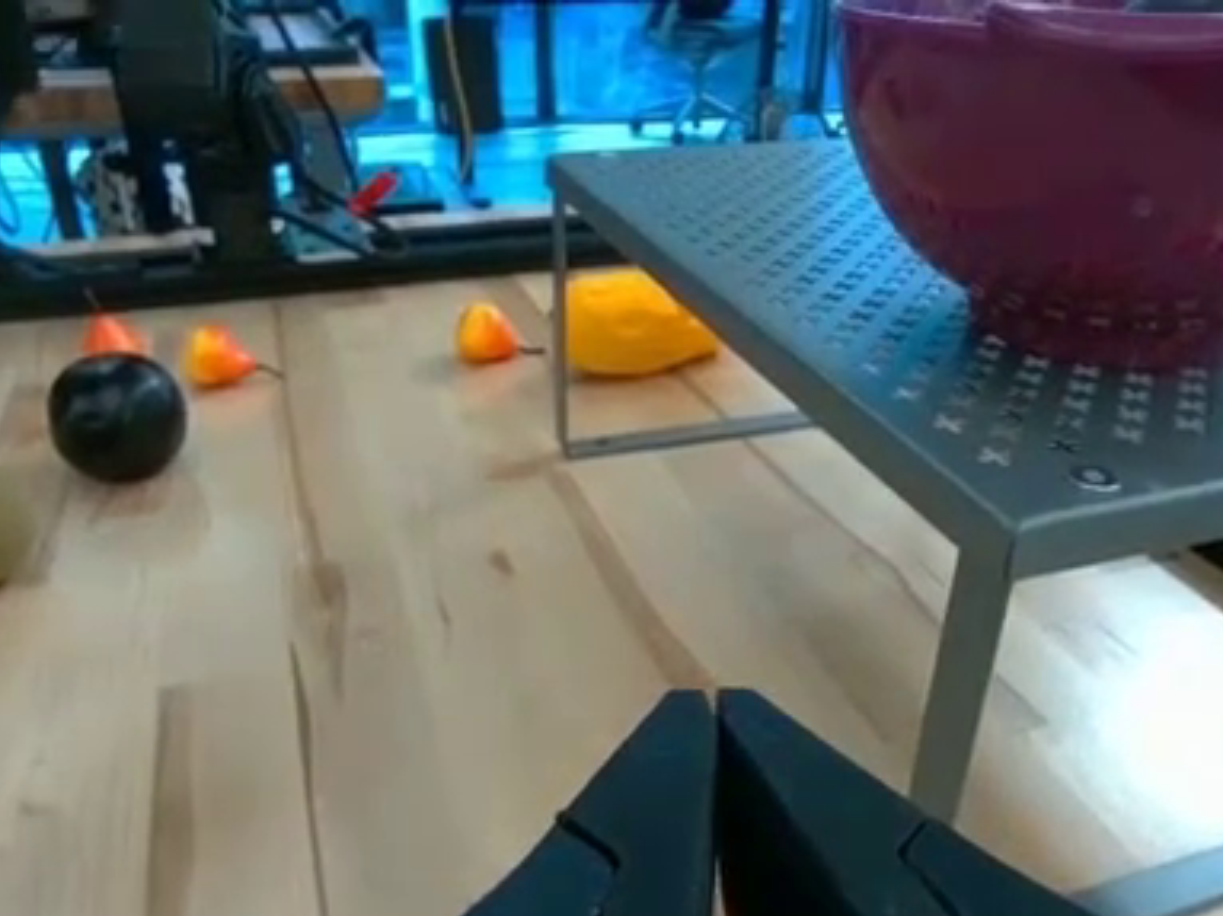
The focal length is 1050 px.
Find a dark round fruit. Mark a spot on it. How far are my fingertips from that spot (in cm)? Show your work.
Where the fingertips would meet: at (735, 747), depth ≈ 10.9 cm
Dark round fruit: at (116, 416), depth ≈ 45.2 cm
Forward = object depth − fingertip depth = 45.2 − 10.9 = 34.3 cm
Right of the fingertips ≈ -23.6 cm
Down from the fingertips ≈ -8.5 cm
Distance = √(forward² + right² + down²) = √(34.3² + (-23.6)² + (-8.5)²) = 42.5 cm
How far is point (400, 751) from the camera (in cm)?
32.4
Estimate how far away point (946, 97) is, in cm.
19.5
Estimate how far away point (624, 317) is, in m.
0.559
